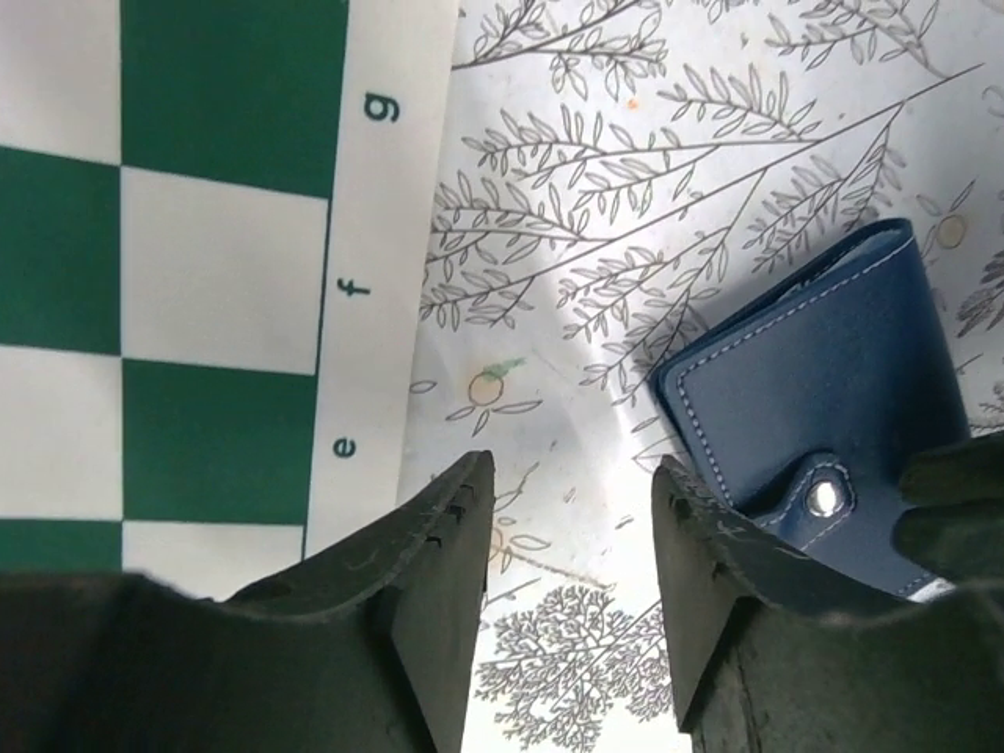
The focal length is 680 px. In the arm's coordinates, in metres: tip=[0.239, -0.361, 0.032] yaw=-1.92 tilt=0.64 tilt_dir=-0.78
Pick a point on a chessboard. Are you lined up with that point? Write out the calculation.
Chessboard: at (176, 149)
Where the gripper would land if lowered vertically: (546, 437)
Gap right in the image ≈ -0.072 m
Gap up in the image ≈ 0.066 m
Image right, in the arm's axes = (cos(yaw), sin(yaw)) = (cos(-1.92), sin(-1.92)) = (-0.342, -0.940)
Image up, in the arm's axes = (-sin(yaw), cos(yaw)) = (0.940, -0.342)
Move = gap right × image right + gap up × image up = -0.072 × (-0.342, -0.940) + 0.066 × (0.940, -0.342) = (0.087, 0.045) m
Goal = tip + move = (0.239, -0.361) + (0.087, 0.045) = (0.326, -0.316) m
Distance to move = √(0.087² + 0.045²) = 0.098 m
Lined up (within 0.02 m)? 0.098 ≥ 0.02, so no
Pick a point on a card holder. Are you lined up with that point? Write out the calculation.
Card holder: at (808, 392)
Where the gripper would land if lowered vertically: (546, 437)
Gap right in the image ≈ 0.061 m
Gap up in the image ≈ 0.011 m
Image right, in the arm's axes = (cos(yaw), sin(yaw)) = (cos(-1.92), sin(-1.92)) = (-0.342, -0.940)
Image up, in the arm's axes = (-sin(yaw), cos(yaw)) = (0.940, -0.342)
Move = gap right × image right + gap up × image up = 0.061 × (-0.342, -0.940) + 0.011 × (0.940, -0.342) = (-0.011, -0.061) m
Goal = tip + move = (0.239, -0.361) + (-0.011, -0.061) = (0.228, -0.422) m
Distance to move = √((-0.011)² + (-0.061)²) = 0.062 m
Lined up (within 0.02 m)? 0.062 ≥ 0.02, so no
